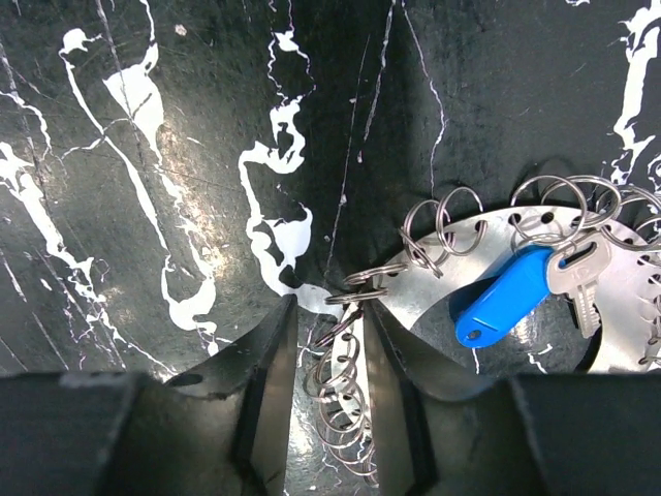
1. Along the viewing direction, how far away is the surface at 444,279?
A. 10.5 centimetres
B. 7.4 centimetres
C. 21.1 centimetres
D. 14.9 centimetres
D.
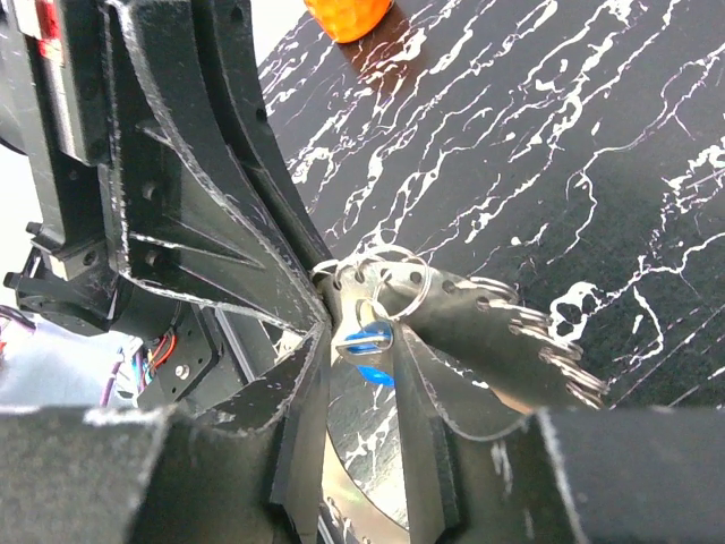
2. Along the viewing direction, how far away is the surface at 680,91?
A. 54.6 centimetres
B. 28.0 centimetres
B.
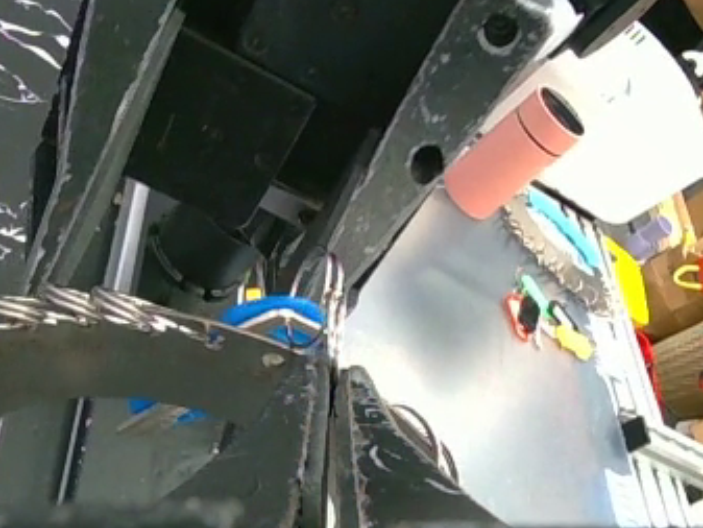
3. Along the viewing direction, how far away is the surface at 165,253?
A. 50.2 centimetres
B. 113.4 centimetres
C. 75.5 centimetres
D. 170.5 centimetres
A.
